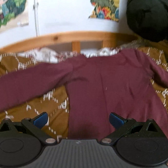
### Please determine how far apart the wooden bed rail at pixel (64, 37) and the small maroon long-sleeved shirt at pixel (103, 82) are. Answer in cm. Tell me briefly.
~30.8 cm

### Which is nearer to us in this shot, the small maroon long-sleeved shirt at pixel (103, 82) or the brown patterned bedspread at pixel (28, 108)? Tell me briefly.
The brown patterned bedspread is the nearer one.

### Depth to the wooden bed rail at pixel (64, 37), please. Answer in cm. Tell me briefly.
Looks like 45.3 cm.

